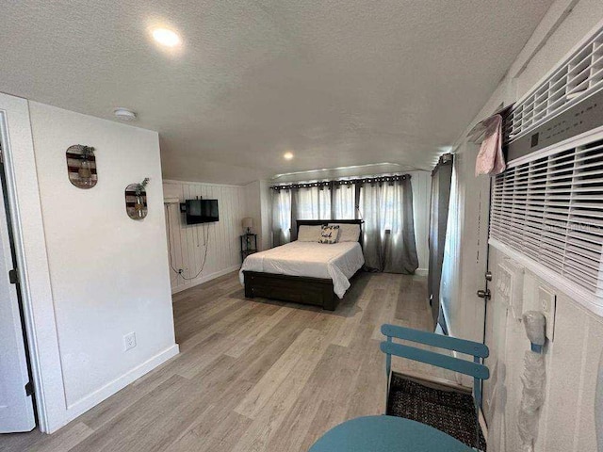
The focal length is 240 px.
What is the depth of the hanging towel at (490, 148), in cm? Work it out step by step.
Edges: (488, 117), (491, 175)
Physical span ≈ 26.9 cm
Span in pixels = √((491 − 488)² + (175 − 117)²) = 58 px
Depth = focal length × physical span / span in pixels = 240 × 26.9 / 58 = 111.3 cm
